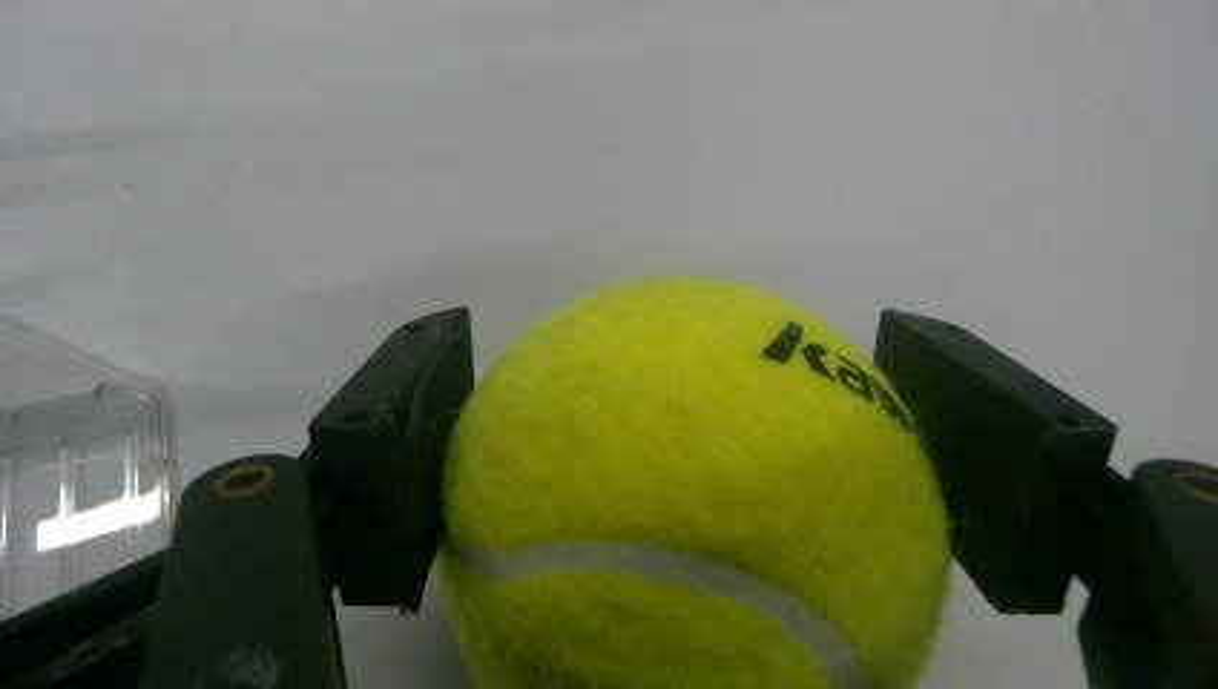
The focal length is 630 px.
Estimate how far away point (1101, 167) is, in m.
0.162
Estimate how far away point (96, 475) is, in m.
0.117
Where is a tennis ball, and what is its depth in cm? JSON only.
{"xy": [696, 541], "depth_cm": 5.7}
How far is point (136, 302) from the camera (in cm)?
12.7
